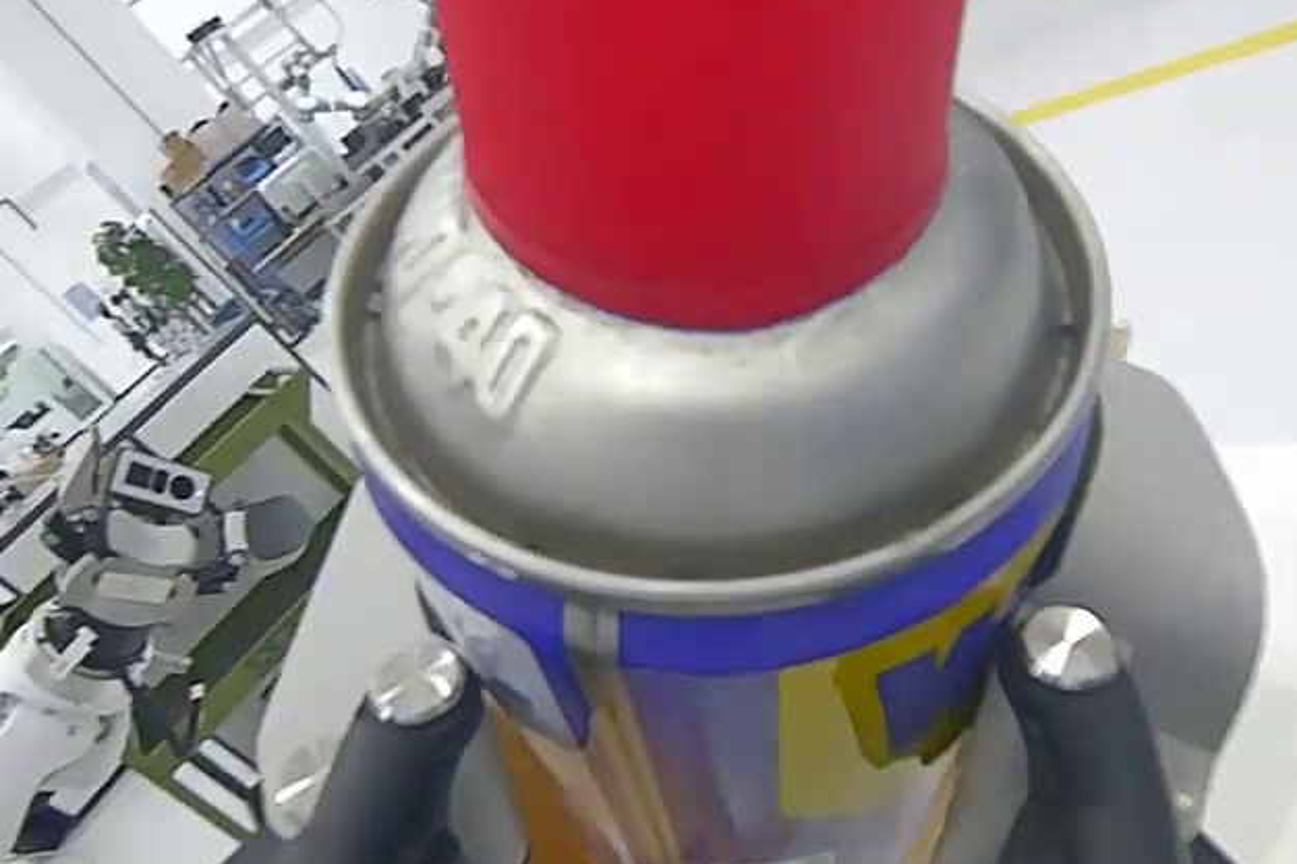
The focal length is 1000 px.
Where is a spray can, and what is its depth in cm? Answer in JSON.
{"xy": [717, 363], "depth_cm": 7.0}
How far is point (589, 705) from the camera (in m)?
0.08
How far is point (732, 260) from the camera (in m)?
0.07
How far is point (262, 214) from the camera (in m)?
5.30
